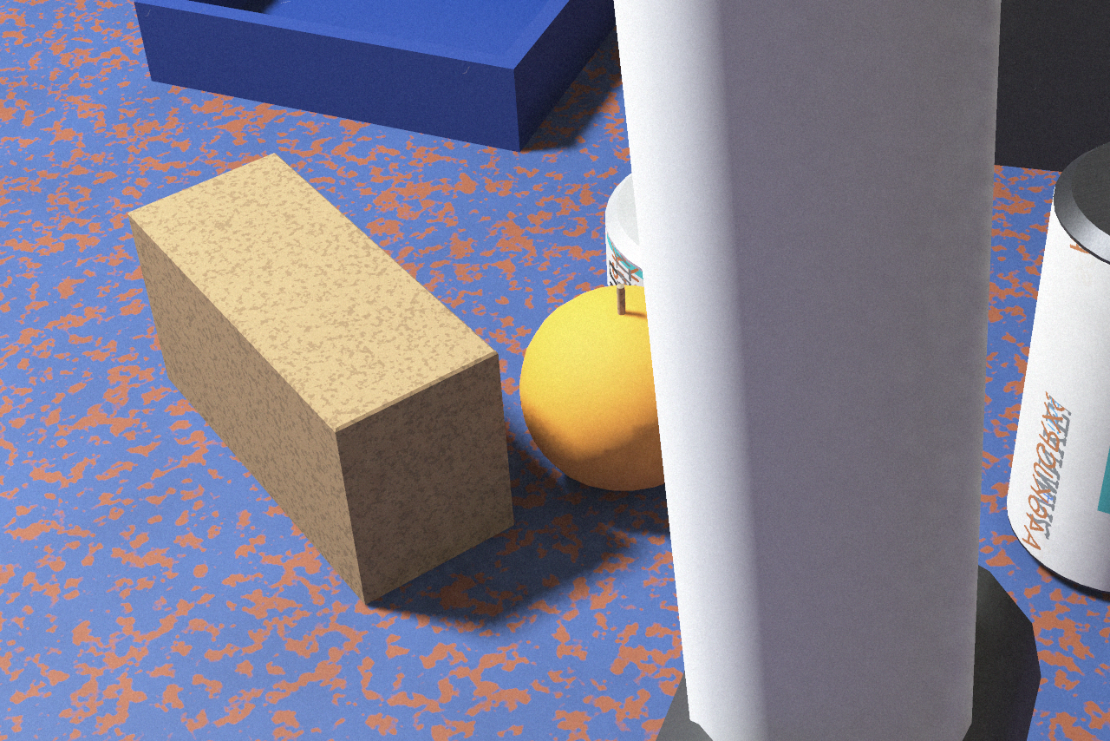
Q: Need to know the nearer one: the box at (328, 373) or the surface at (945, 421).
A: The surface at (945, 421)
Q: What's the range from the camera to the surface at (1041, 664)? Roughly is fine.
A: 52cm
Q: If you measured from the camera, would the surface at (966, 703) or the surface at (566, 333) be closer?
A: The surface at (966, 703)
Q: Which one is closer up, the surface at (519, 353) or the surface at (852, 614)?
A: The surface at (852, 614)
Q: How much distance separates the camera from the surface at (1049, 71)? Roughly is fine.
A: 67cm
